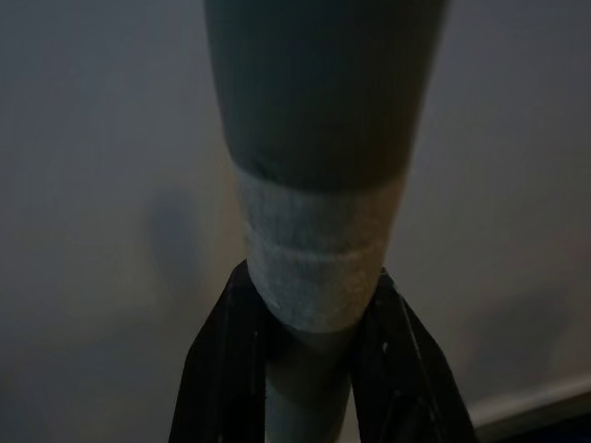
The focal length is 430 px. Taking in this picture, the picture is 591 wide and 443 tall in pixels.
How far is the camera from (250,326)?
69mm

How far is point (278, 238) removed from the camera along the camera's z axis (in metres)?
0.063

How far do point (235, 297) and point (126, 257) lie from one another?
22.9 centimetres

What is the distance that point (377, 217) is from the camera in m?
0.061

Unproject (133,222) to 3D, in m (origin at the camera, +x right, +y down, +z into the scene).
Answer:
(-0.101, 0.001, 0.262)

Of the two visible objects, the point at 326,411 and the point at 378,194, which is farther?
the point at 326,411

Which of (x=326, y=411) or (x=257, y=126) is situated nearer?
(x=257, y=126)

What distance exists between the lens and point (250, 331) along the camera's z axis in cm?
6.8

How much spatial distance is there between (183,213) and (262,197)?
0.212 m

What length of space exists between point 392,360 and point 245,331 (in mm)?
24

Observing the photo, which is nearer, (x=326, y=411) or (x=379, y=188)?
(x=379, y=188)

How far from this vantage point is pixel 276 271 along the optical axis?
0.220 feet

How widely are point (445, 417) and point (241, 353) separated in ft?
0.105

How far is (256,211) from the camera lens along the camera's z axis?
0.063 m

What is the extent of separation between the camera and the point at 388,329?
2.81 inches

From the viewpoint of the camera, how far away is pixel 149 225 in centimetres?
26.5

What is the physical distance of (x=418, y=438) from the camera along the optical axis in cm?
6.6

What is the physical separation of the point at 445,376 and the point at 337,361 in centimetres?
2.0

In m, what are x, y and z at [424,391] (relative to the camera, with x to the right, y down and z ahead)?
(0.020, 0.026, 0.066)

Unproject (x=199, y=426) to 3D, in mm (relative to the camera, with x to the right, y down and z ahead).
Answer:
(-14, 30, 62)
